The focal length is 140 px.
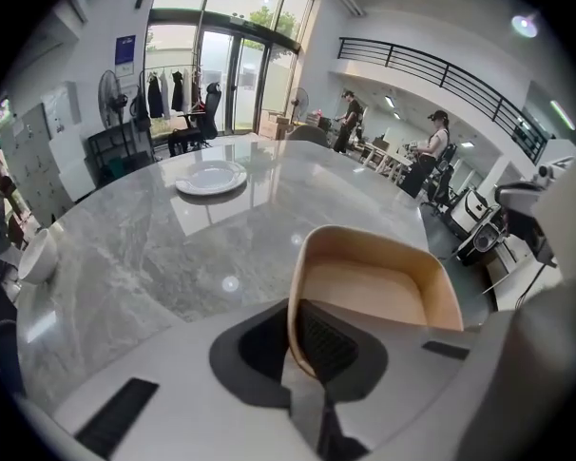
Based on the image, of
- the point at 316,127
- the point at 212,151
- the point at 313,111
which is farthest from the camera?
the point at 313,111

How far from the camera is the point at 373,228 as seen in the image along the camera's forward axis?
28.1 centimetres

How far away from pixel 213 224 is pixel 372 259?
21.6cm

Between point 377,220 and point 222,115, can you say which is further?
point 222,115

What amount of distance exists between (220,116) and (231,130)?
1.466ft

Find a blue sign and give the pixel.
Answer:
(125, 53)

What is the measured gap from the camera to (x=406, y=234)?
0.298 m

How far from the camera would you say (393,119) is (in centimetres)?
304.3

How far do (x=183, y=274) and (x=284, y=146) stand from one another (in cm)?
57.4

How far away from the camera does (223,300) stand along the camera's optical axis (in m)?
0.139

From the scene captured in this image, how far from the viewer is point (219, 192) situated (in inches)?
9.57

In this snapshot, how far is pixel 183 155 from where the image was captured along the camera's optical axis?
0.350 metres

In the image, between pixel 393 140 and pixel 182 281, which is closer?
pixel 182 281

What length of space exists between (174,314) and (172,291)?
2.6cm

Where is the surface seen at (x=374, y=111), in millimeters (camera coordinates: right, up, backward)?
(2676, 3768, -3332)

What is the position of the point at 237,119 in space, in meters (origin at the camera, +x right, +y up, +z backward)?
(-1.246, 2.697, -2.886)

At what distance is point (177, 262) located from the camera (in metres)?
0.153

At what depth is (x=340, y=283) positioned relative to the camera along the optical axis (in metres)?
0.125
